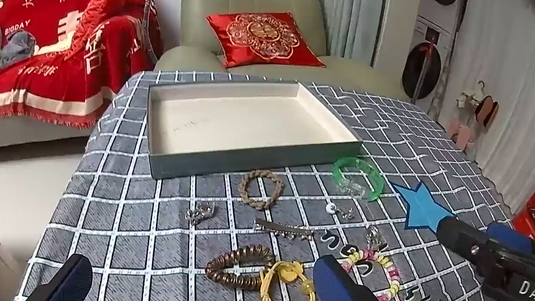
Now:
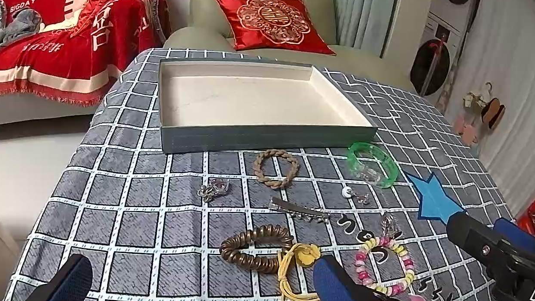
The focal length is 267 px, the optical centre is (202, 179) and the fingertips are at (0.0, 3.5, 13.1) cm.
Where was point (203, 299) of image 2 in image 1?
out of view
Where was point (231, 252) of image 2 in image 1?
[215, 272]
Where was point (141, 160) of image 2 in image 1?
[133, 186]
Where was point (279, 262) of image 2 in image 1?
[261, 280]
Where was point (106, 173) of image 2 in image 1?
[100, 200]
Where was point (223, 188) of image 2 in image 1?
[209, 211]
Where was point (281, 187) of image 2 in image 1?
[265, 207]
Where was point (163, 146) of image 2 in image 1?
[152, 172]
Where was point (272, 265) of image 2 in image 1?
[254, 283]
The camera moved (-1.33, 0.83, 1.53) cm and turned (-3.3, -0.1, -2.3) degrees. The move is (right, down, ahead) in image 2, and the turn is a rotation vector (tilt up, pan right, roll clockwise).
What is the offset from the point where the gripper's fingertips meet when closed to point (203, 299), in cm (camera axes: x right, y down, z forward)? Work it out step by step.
Same point in image 1: out of view, so can't triangulate
Estimated depth ~ 18.1 cm
Right of the camera ~ 0.1 cm
Down from the camera ~ 8.7 cm
From the fingertips = (right, down, depth) - fingertips = (0.1, 8.7, 18.1) - (0.0, 3.5, 13.1) = (0.1, 5.2, 5.0) cm
Would closing now pinch that exact spot? no
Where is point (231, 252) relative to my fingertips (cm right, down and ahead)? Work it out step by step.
Same point in image 1: (215, 272)
Lens distortion: small
Without the rotation = (215, 272) rotated by (3.3, 0.1, 2.3) degrees = (212, 256)
Shift in x = 212 - 231 = -19 px
Pixels from centre = 212 - 202 = 10 px
Depth = (focal length * move right - pixels from centre * move ahead) / shift = (267 * (-1.33) - 10 * 1.53) / (-19) = (-355.11 - 15.3) / (-19) = -370.41 / (-19) = 19.5 cm
Right of the camera ~ 2.2 cm
Down from the camera ~ 5.5 cm
From the fingertips = (right, down, depth) - fingertips = (2.2, 5.5, 19.5) - (0.0, 3.5, 13.1) = (2.2, 2.0, 6.4) cm
Would closing now pinch that exact spot? no
